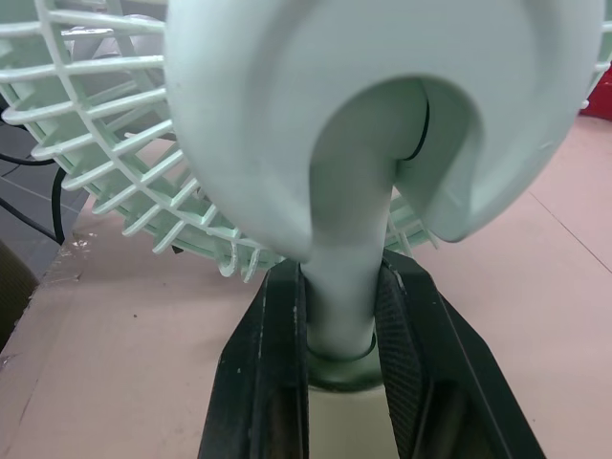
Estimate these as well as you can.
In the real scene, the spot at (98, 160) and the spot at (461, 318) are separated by 79 mm, point to point.
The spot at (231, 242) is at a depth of 95 mm.
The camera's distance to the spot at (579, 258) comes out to 253 mm.
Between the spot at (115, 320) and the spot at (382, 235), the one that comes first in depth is the spot at (382, 235).
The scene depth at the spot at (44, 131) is 76 mm.
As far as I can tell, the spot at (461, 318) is 66 mm from the camera.
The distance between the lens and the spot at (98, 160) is 79 mm.
